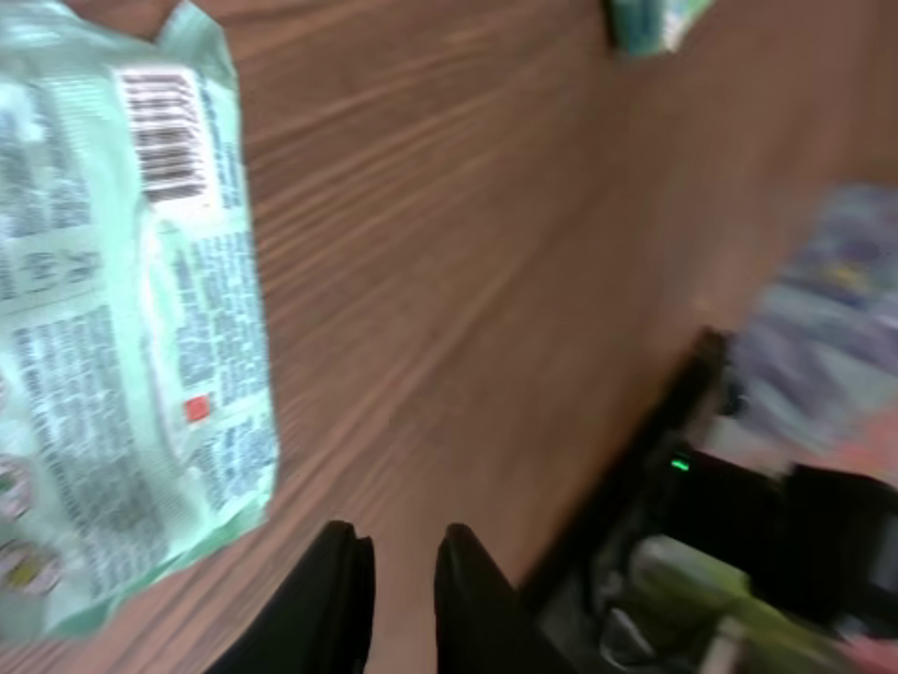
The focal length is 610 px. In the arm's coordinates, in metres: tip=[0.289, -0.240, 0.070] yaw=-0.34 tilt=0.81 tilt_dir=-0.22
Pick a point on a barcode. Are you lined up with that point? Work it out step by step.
Barcode: pixel (161, 100)
Going straight down, the gripper lands at: (186, 417)
Error right in the image ≈ 0.003 m
Error up in the image ≈ 0.066 m
Image right, in the arm's axes = (cos(yaw), sin(yaw)) = (cos(-0.34), sin(-0.34)) = (0.943, -0.333)
Image up, in the arm's axes = (-sin(yaw), cos(yaw)) = (0.333, 0.943)
Move = error right × image right + error up × image up = 0.003 × (0.943, -0.333) + 0.066 × (0.333, 0.943) = (0.025, 0.061) m
Target = tip + move = (0.289, -0.240) + (0.025, 0.061) = (0.314, -0.179) m
Length of the move = √(0.025² + 0.061²) = 0.066 m
Lined up (within 0.02 m)? 0.066 ≥ 0.02, so no
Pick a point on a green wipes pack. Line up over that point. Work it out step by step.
Green wipes pack: pixel (21, 190)
Going straight down, the gripper lands at: (186, 417)
Error right in the image ≈ -0.025 m
Error up in the image ≈ 0.052 m
Image right, in the arm's axes = (cos(yaw), sin(yaw)) = (cos(-0.34), sin(-0.34)) = (0.943, -0.333)
Image up, in the arm's axes = (-sin(yaw), cos(yaw)) = (0.333, 0.943)
Move = error right × image right + error up × image up = -0.025 × (0.943, -0.333) + 0.052 × (0.333, 0.943) = (-0.006, 0.057) m
Target = tip + move = (0.289, -0.240) + (-0.006, 0.057) = (0.283, -0.183) m
Length of the move = √((-0.006)² + 0.057²) = 0.057 m
Lined up before the move (within 0.02 m)? 0.057 ≥ 0.02, so no
